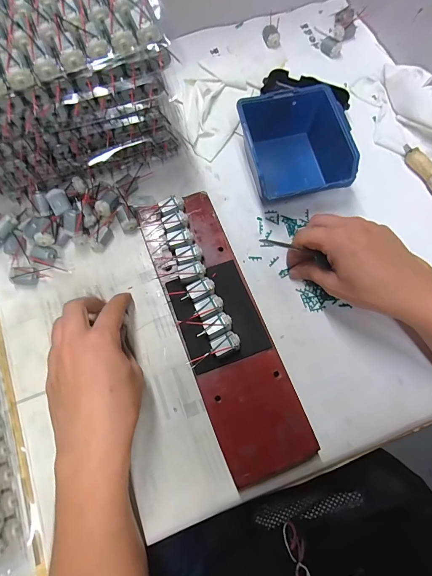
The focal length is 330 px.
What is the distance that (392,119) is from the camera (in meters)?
0.436

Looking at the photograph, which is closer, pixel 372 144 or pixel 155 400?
pixel 155 400

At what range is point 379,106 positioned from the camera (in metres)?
0.442

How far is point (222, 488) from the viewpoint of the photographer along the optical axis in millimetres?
305

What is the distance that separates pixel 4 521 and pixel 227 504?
0.642ft

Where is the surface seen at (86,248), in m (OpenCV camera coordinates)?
(-0.150, -0.046, 0.379)

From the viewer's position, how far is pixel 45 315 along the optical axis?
0.354m

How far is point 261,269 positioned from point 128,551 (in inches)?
11.04

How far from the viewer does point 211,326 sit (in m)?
0.310

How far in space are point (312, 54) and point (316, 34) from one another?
36mm

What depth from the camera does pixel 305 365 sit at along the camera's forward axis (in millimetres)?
342

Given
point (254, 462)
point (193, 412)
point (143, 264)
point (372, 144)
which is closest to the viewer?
point (254, 462)

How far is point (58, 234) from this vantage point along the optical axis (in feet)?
1.187

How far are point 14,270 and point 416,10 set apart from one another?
580mm

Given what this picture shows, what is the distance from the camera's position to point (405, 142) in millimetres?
418

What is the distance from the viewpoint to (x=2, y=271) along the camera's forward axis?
0.364 metres

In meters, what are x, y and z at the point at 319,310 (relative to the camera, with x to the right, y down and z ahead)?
(0.113, 0.025, 0.357)

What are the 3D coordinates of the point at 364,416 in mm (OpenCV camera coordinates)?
(148, 128, 326)

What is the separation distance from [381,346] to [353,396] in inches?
2.43

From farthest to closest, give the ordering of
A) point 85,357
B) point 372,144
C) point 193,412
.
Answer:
point 372,144 → point 193,412 → point 85,357

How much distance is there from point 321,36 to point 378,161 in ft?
0.709

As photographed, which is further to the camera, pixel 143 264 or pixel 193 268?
pixel 143 264
